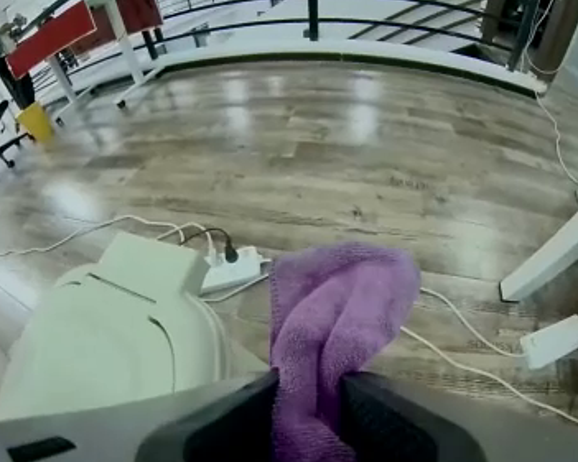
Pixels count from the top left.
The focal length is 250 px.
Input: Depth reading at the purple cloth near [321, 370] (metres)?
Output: 0.098 metres.
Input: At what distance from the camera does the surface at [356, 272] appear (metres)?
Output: 0.121 metres.
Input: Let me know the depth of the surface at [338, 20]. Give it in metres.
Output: 1.402 metres.
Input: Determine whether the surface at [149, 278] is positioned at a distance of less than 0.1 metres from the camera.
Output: No.
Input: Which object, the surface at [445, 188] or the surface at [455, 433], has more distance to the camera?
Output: The surface at [445, 188].
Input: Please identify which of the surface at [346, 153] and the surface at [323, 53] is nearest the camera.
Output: The surface at [346, 153].
